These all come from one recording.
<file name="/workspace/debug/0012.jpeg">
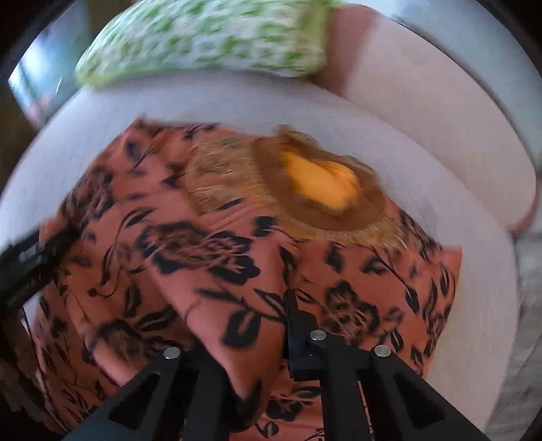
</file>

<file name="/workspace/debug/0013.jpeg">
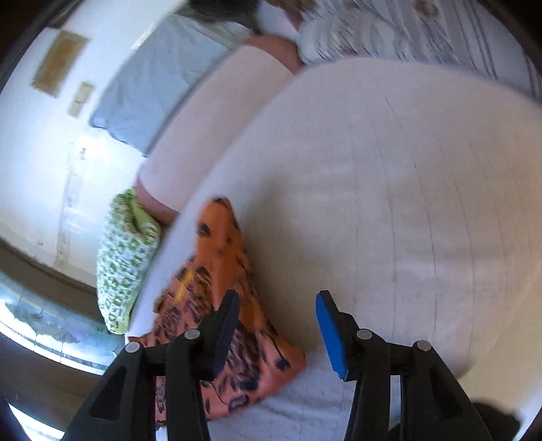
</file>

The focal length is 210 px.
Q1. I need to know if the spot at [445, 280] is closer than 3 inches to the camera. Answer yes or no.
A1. no

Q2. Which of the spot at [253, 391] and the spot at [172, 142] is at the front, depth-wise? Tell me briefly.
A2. Should be the spot at [253, 391].

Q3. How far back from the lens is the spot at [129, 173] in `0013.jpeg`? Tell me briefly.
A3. Around 31.2 inches.

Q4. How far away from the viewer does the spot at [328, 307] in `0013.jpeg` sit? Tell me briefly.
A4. Its depth is about 3.8 inches.

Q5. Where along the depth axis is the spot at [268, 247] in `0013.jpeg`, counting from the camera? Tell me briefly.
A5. Somewhere near 11.4 inches.

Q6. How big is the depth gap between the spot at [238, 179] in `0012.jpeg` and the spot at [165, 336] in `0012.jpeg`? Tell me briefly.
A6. Around 2.3 inches deeper.

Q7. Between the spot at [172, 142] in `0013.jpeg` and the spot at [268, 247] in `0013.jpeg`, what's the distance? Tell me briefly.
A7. Straight line: 20.4 inches.

